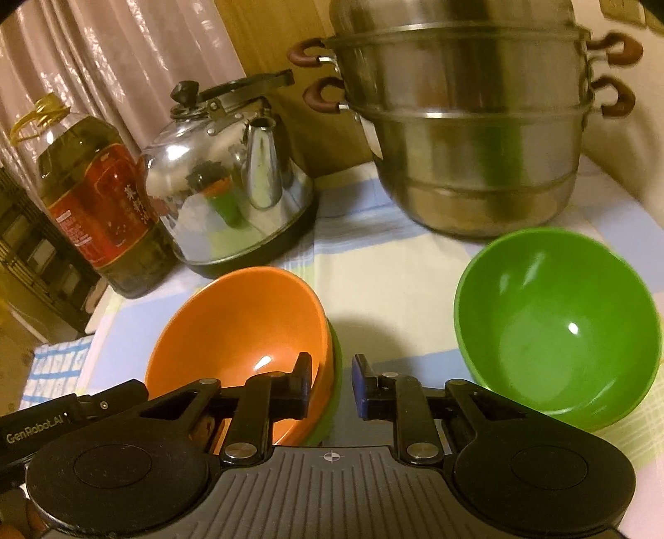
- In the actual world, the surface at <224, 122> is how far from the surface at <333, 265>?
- 20.1 cm
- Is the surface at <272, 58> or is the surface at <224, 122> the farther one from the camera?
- the surface at <272, 58>
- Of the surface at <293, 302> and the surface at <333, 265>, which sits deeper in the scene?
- the surface at <333, 265>
